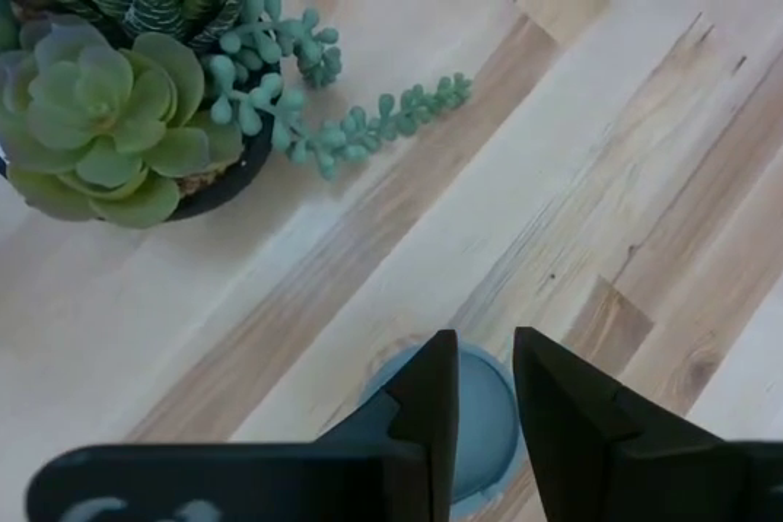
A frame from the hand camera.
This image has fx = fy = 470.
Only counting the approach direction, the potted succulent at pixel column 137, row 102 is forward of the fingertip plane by 0.058 m.
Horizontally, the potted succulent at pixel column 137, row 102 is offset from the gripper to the left.
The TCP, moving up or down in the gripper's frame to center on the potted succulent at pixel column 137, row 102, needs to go 0.054 m up.
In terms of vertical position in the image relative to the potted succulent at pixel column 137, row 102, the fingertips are further down.
